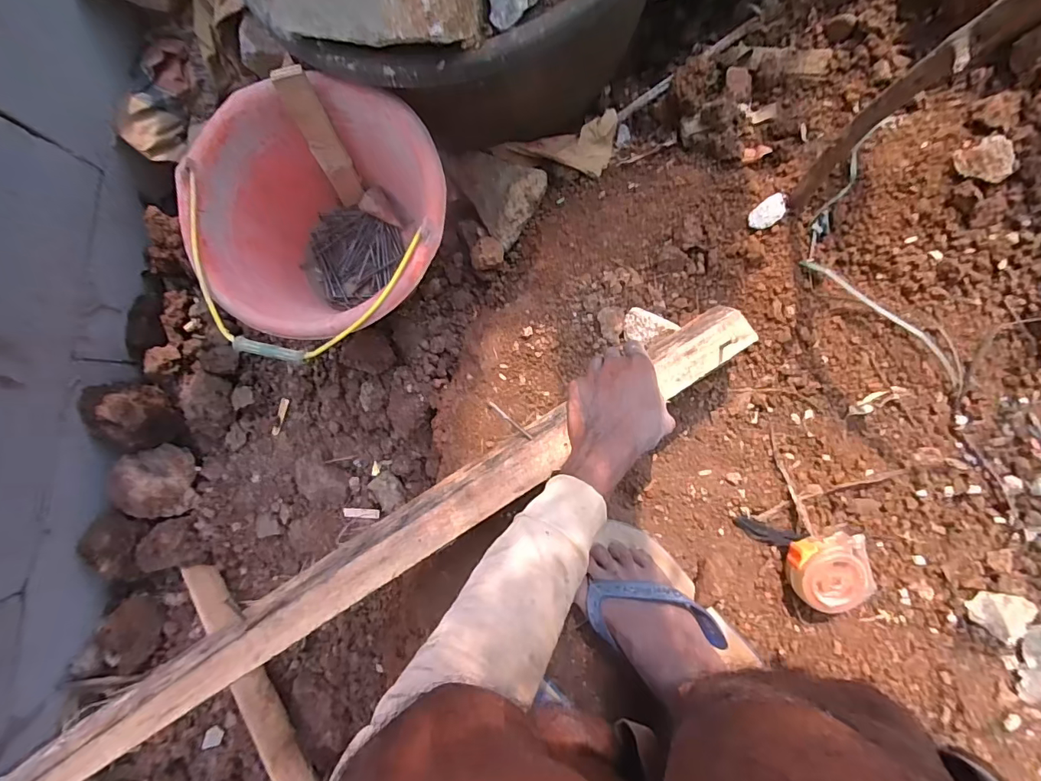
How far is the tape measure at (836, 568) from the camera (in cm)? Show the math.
Edge pixels: (786, 572), (872, 572)
Actual size ≈ 9.3 cm
Apparent size = 872 - 786 = 86 px
Focal length ≈ 470 px
Distance from the camera = focal length × actual size / apparent size = 470 × 9.3 / 86 = 50.8 cm
